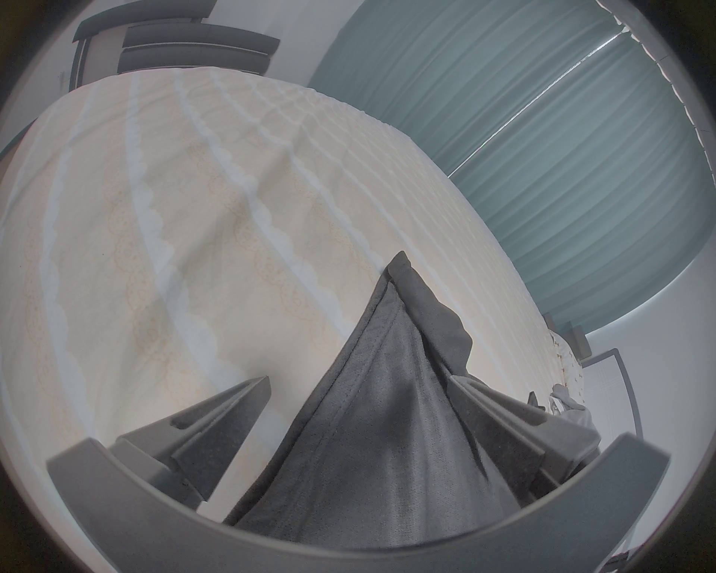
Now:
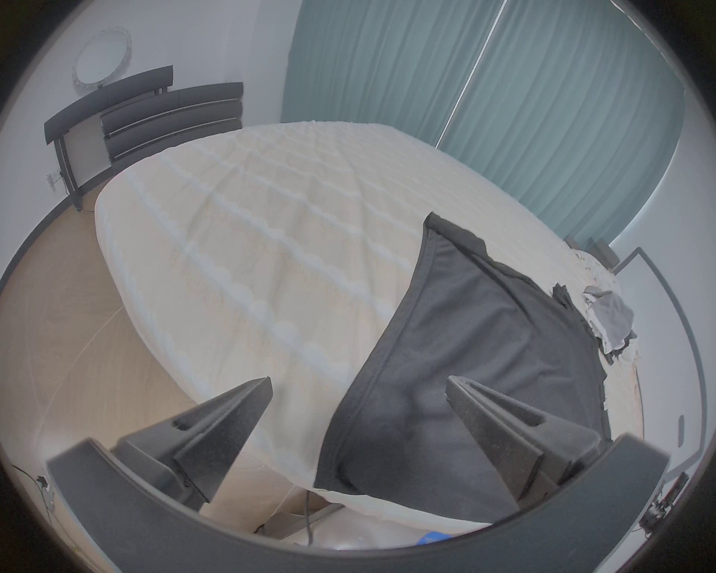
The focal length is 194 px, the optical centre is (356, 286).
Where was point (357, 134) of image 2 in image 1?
[358, 122]
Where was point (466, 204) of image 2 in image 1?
[458, 254]
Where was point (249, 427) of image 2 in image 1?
on the gripper
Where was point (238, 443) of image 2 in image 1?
on the gripper
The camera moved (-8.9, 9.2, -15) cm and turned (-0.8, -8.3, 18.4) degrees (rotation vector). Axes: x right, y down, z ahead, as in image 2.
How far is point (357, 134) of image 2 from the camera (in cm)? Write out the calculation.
Match in image 1: (358, 122)
Lens distortion: too large to triangulate
Depth by eye ≈ 61.8 cm
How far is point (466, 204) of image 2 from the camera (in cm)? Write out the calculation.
Match in image 1: (458, 254)
Lens distortion: too large to triangulate
Depth by eye ≈ 46.1 cm
